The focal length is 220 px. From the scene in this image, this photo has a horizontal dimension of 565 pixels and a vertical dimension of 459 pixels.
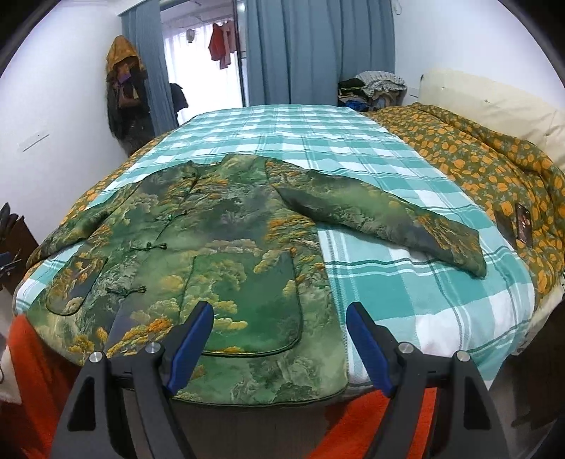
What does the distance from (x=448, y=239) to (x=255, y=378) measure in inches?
14.60

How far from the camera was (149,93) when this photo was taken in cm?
163.6

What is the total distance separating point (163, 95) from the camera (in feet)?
5.890

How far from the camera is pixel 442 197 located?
45.5 centimetres

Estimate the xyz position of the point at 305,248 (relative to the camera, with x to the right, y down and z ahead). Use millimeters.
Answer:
(38, 6, 307)

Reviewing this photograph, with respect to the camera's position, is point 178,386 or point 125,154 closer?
point 178,386

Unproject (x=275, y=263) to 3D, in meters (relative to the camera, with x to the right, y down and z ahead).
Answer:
(-0.004, 0.026, 0.286)

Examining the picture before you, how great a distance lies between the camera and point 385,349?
0.070 metres

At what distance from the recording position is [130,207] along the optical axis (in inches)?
17.87

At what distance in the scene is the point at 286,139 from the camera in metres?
0.797

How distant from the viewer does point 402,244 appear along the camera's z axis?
1.054ft

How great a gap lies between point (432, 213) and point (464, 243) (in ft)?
0.322

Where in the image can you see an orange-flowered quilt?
(476, 165)

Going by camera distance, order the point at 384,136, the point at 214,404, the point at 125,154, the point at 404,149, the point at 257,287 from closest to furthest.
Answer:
the point at 214,404, the point at 257,287, the point at 404,149, the point at 384,136, the point at 125,154

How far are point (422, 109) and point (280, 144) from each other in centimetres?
119.8

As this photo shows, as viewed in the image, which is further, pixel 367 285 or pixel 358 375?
pixel 367 285

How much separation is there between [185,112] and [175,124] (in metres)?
0.681

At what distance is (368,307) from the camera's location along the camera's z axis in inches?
9.71
